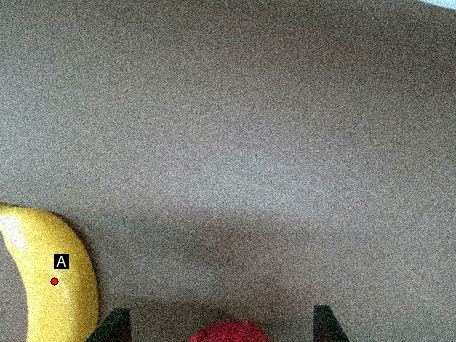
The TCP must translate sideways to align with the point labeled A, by 11 cm left.
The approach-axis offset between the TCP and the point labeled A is 4 cm.
